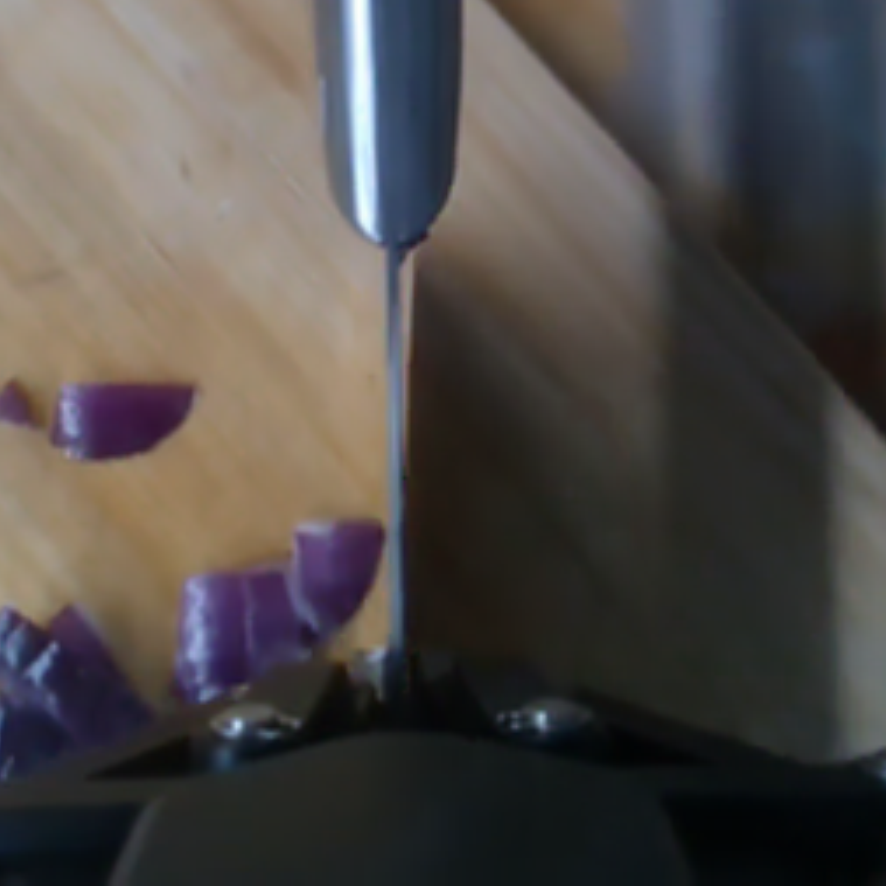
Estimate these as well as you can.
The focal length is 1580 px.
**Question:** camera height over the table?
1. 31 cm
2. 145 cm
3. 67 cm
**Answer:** 1

